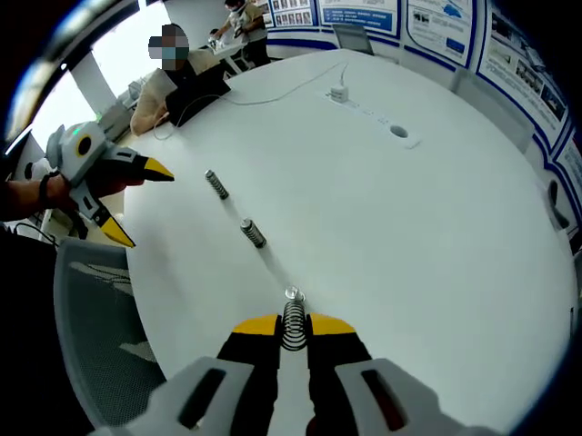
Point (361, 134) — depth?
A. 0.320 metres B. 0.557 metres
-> A.
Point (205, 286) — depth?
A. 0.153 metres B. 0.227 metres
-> B.
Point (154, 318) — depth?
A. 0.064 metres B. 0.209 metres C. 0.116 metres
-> B.
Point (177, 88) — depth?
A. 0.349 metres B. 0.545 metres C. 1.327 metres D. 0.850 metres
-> A.
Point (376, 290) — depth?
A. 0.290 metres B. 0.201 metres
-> B.
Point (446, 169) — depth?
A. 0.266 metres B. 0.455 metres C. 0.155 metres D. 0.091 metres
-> A.
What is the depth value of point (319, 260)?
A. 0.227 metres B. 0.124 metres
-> A.
